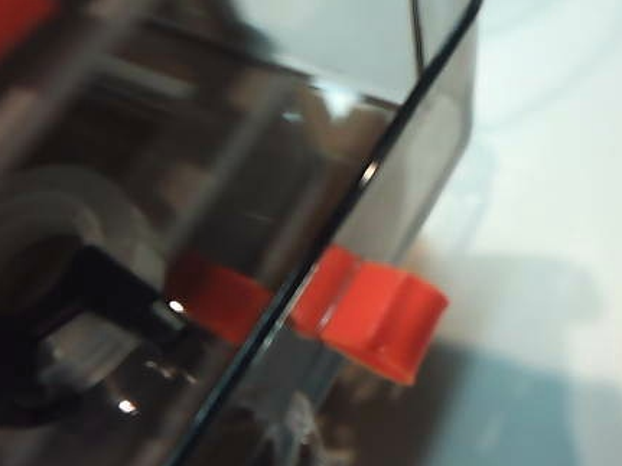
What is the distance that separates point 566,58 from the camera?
33.3 cm

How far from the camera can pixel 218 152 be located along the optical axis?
16.6 centimetres

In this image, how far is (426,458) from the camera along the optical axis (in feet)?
0.834

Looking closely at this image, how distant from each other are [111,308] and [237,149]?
0.169 ft

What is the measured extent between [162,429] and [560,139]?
0.751ft

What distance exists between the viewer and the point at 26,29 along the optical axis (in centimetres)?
9.4

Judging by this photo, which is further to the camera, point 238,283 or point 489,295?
point 489,295

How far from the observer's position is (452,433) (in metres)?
0.256

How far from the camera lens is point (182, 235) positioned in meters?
0.162

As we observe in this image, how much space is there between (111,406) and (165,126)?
70 millimetres

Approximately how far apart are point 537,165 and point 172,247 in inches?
8.11

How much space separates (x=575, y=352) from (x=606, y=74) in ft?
0.491

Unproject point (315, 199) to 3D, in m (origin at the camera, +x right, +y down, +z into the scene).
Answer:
(0.001, -0.010, 0.204)

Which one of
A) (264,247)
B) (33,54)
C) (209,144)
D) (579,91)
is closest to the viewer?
(33,54)

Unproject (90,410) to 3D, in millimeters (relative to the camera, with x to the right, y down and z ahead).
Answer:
(-52, 42, 162)

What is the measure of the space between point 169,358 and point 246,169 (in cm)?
5.3

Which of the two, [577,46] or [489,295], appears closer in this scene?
[489,295]

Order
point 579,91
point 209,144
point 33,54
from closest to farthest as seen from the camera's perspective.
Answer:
point 33,54 < point 209,144 < point 579,91

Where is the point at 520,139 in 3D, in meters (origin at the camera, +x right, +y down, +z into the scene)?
(0.103, -0.046, 0.316)

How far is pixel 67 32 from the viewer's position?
4.46 inches

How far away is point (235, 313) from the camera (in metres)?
0.171

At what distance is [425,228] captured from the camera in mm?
305

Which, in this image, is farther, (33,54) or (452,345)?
(452,345)
